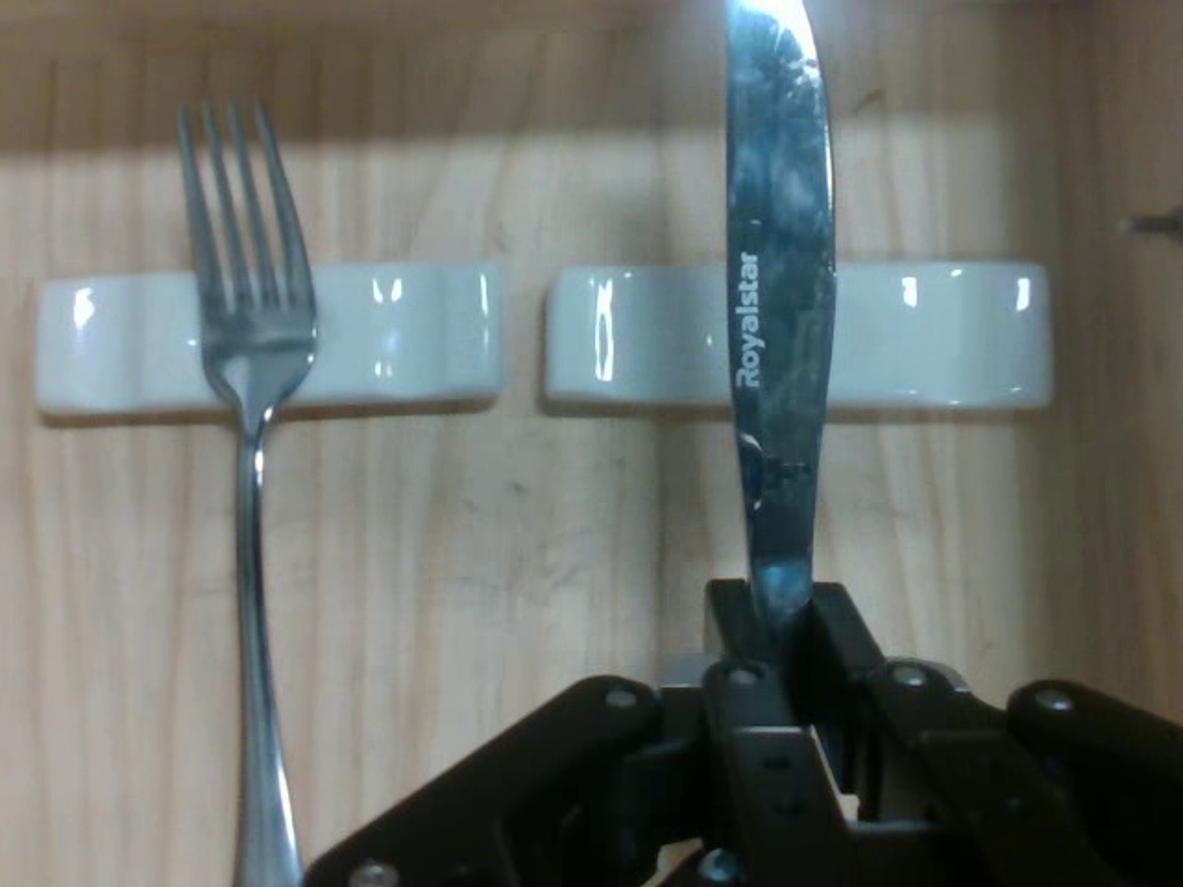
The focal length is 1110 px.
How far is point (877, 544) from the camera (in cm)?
26.1
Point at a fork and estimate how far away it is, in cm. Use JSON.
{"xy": [250, 461], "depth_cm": 27.2}
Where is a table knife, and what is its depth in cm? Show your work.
Pixel: (780, 352)
Opposite edges: (729, 340), (832, 340)
Size in the image = 832 − 729 = 103 px
Physical size ≈ 1.5 cm
Depth = focal length × physical size ÷ size in the image = 1110 × 1.5 ÷ 103 = 16.2 cm
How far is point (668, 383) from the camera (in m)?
0.265
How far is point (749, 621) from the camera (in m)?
0.167
